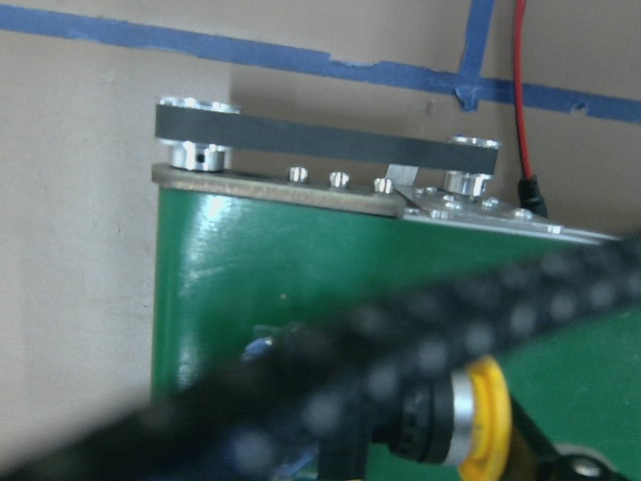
The hand-frame displacement from the fingertips to the yellow cap is 3.5 cm right, 0.5 cm down and 2.6 cm back.
